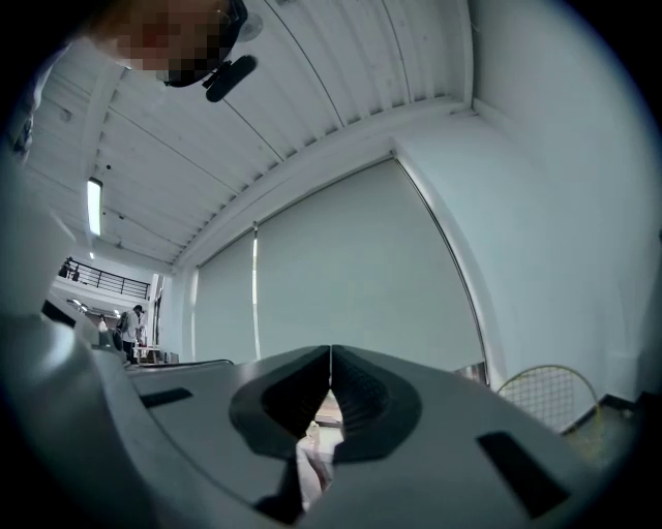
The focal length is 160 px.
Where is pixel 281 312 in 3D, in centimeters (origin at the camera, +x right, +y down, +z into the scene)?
(-42.6, 38.6, 128.6)

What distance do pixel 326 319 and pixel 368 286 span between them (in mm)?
387

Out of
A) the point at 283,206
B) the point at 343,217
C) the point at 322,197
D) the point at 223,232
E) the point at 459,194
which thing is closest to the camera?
the point at 459,194

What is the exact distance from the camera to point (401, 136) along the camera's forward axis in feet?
3.35

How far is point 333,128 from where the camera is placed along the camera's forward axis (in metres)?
1.21

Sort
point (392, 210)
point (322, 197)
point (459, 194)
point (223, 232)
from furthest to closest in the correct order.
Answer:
point (223, 232) > point (322, 197) > point (392, 210) > point (459, 194)

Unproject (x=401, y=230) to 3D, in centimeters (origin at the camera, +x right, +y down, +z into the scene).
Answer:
(50.1, -26.3, 103.8)

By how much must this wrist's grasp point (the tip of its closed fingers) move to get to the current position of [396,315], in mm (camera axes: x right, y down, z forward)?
(413, 244, 800)

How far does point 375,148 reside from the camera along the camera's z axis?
1199mm

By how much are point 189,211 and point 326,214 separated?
1.91 meters

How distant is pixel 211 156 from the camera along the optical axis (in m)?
1.13

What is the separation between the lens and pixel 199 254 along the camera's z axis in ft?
7.02

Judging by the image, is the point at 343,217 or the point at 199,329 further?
the point at 199,329

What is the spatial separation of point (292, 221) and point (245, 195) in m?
0.69

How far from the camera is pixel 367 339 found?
0.94 metres

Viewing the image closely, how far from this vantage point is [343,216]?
1274 mm

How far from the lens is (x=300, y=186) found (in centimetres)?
147.0

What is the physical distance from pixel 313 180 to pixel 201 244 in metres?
1.95

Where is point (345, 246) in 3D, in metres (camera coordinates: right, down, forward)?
(0.113, -0.166, 1.190)

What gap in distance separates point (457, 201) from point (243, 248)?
2125 mm

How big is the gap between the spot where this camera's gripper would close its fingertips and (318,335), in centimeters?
108.4

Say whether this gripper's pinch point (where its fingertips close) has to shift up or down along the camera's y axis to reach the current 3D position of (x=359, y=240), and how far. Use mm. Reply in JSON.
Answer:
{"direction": "up", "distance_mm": 262}

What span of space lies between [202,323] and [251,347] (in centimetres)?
124.4

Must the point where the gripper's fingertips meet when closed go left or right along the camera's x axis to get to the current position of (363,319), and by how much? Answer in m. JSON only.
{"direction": "right", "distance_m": 0.219}

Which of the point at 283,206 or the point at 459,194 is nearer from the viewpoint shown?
the point at 459,194

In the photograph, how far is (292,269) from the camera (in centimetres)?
135.8

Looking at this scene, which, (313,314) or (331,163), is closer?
(313,314)
